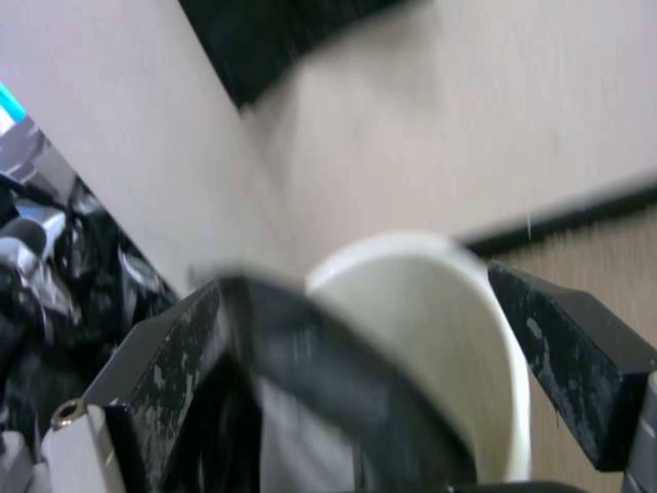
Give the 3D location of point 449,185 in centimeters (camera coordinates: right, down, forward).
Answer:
(21.3, -8.4, 58.3)

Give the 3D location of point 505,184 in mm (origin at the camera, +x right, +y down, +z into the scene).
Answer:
(304, -83, 569)

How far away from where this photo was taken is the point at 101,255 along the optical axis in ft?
2.792

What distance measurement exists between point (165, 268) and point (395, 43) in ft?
2.072

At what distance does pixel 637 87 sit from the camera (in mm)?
462

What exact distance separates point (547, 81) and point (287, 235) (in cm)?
48.4

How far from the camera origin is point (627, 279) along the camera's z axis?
479 millimetres

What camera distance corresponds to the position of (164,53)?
516 millimetres

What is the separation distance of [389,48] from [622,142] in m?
0.379

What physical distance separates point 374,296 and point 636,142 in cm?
45.5

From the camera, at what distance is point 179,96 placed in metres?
0.554

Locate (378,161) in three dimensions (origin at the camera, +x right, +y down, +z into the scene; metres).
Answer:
(0.085, -0.113, 0.575)

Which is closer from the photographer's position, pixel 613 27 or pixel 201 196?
pixel 613 27

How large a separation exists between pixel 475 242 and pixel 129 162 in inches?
26.81

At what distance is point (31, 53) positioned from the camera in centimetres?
54.5

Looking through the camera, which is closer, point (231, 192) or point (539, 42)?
point (539, 42)

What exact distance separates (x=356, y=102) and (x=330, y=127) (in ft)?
0.179

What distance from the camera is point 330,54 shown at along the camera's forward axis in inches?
19.32

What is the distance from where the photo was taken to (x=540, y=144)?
1.715 ft

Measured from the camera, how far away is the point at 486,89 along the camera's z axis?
49.0 cm
